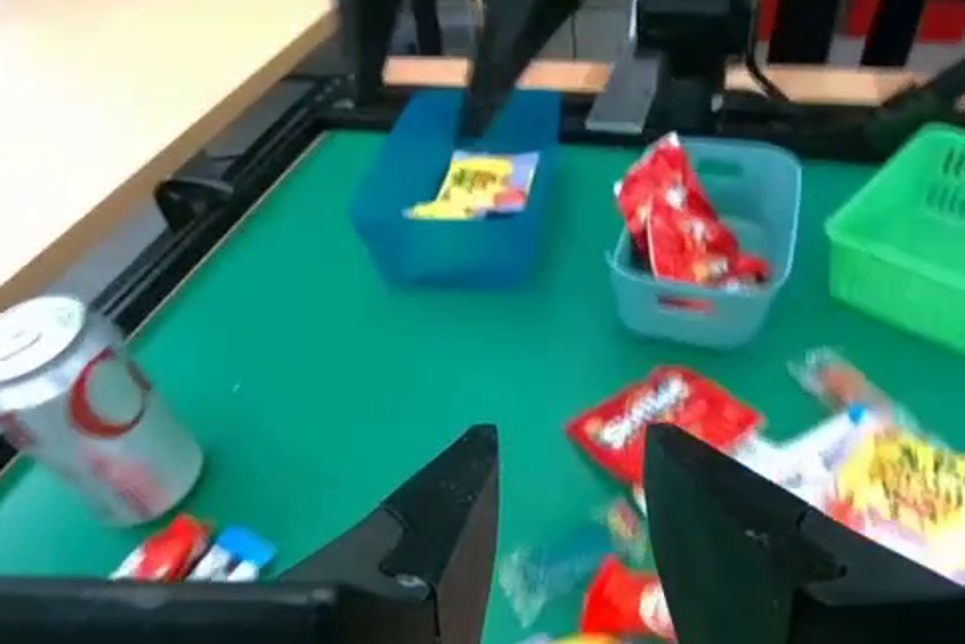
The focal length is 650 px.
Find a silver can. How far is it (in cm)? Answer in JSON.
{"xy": [54, 383], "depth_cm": 28.6}
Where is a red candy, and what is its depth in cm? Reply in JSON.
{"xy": [684, 399], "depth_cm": 36.3}
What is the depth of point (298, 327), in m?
0.46
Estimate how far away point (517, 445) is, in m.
0.37
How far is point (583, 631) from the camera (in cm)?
28.6
